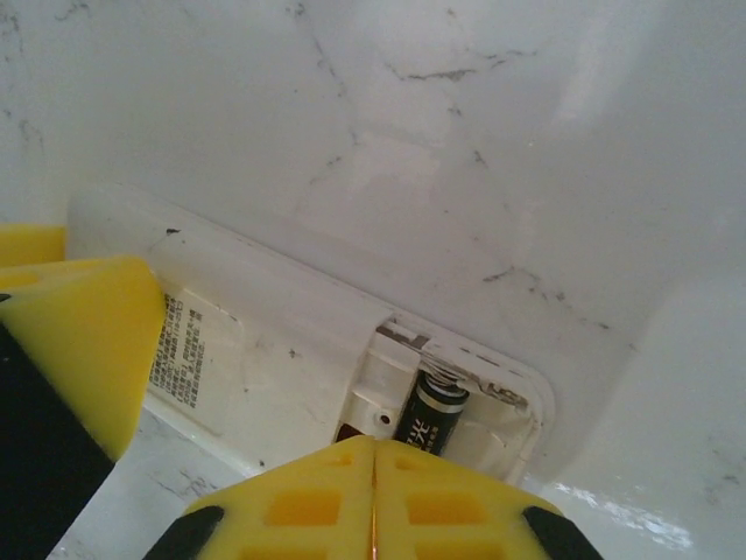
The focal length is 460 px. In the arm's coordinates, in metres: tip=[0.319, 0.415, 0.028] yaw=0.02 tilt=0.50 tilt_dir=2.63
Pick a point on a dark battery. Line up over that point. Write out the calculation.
Dark battery: pixel (434, 411)
Going straight down, the gripper lands at: (403, 428)
Offset right in the image ≈ 0.012 m
Offset up in the image ≈ 0.013 m
Image right, in the arm's axes = (cos(yaw), sin(yaw)) = (cos(0.02), sin(0.02)) = (1.000, 0.020)
Image up, in the arm's axes = (-sin(yaw), cos(yaw)) = (-0.020, 1.000)
Move = offset right · image right + offset up · image up = 0.012 · (1.000, 0.020) + 0.013 · (-0.020, 1.000) = (0.012, 0.013) m
Target = tip + move = (0.319, 0.415) + (0.012, 0.013) = (0.331, 0.428) m
Distance to move = √(0.012² + 0.013²) = 0.018 m
Lined up to begin with (within 0.02 m)? 0.018 < 0.02, so yes
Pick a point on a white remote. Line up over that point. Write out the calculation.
White remote: pixel (293, 338)
Going straight down, the gripper lands at: (403, 428)
Offset right in the image ≈ -0.015 m
Offset up in the image ≈ 0.025 m
Image right, in the arm's axes = (cos(yaw), sin(yaw)) = (cos(0.02), sin(0.02)) = (1.000, 0.020)
Image up, in the arm's axes = (-sin(yaw), cos(yaw)) = (-0.020, 1.000)
Move = offset right · image right + offset up · image up = -0.015 · (1.000, 0.020) + 0.025 · (-0.020, 1.000) = (-0.015, 0.025) m
Target = tip + move = (0.319, 0.415) + (-0.015, 0.025) = (0.304, 0.440) m
Distance to move = √((-0.015)² + 0.025²) = 0.029 m
Lined up to begin with (within 0.02 m)? 0.029 ≥ 0.02, so no
